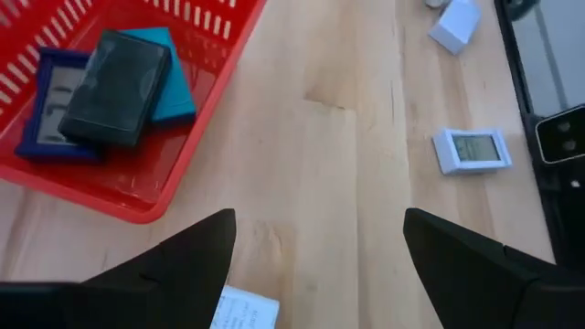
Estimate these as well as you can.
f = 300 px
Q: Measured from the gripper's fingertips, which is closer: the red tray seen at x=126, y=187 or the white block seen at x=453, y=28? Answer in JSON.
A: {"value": "red tray"}
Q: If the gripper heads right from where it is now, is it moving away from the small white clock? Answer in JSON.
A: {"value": false}
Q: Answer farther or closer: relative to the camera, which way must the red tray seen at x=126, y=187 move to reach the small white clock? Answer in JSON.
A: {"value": "farther"}
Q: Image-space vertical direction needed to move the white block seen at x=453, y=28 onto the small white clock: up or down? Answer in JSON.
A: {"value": "down"}
